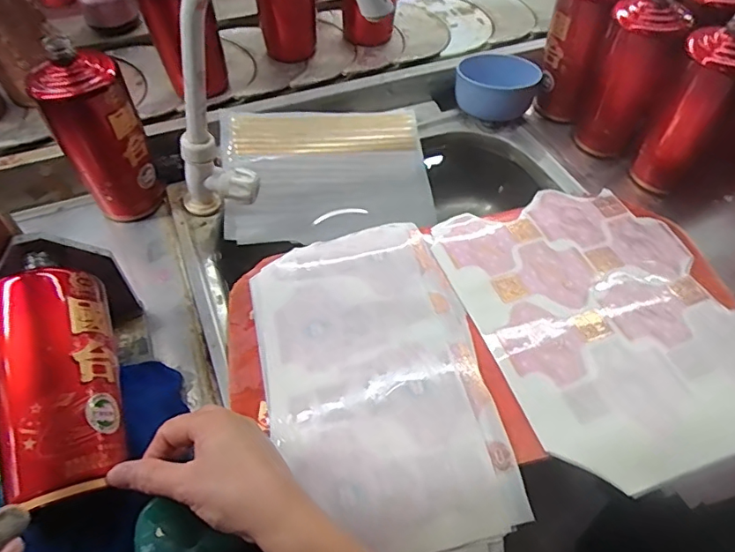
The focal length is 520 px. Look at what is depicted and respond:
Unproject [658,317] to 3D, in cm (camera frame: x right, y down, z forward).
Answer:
(28.8, 4.0, 51.4)

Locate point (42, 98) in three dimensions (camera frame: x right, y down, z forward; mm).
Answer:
(-283, -155, 454)

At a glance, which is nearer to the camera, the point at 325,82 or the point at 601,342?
the point at 601,342

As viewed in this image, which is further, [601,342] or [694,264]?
[694,264]

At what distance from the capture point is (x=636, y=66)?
0.581 metres

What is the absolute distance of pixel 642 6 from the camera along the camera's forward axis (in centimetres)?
56.0

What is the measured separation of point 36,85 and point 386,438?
0.428 meters

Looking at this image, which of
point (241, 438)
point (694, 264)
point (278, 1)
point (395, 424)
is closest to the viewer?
point (241, 438)

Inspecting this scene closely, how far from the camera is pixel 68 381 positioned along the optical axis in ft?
1.146

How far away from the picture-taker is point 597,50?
0.619 m

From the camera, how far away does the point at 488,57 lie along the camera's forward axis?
0.704 metres

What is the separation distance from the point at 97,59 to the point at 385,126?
1.167ft

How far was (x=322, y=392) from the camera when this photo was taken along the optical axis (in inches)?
17.96

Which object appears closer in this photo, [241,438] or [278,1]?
[241,438]

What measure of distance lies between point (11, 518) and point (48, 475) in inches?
1.10

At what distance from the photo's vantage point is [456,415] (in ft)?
1.471

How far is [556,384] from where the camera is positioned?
1.542ft

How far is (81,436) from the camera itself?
340 millimetres

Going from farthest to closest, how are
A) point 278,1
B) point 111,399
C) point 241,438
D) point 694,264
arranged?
point 278,1 → point 694,264 → point 111,399 → point 241,438

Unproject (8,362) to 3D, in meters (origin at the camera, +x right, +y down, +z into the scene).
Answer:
(-0.236, 0.057, 0.342)

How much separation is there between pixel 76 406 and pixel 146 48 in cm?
57.6

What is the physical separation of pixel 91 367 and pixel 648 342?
48.1cm

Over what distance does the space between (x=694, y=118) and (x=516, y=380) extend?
35.1 centimetres
